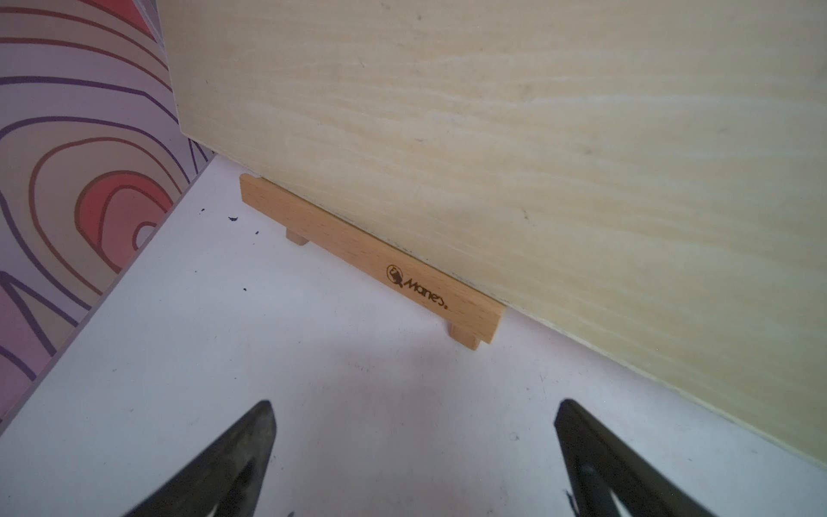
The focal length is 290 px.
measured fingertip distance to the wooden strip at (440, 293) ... 6 cm
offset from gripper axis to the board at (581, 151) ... right by 6 cm; up by 7 cm
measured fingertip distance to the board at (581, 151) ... 10 cm
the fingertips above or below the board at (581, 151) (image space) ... below
